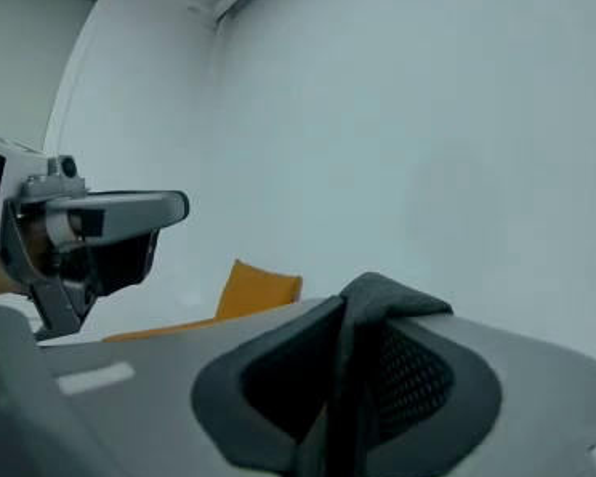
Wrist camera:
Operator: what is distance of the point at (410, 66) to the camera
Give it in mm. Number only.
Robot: 563
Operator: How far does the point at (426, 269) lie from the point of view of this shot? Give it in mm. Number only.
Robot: 591
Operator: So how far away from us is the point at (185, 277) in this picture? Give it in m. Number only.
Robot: 1.751
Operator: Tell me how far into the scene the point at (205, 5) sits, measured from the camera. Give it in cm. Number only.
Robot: 137.2
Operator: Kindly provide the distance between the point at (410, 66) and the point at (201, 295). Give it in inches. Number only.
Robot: 65.9
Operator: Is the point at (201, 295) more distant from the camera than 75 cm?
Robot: Yes
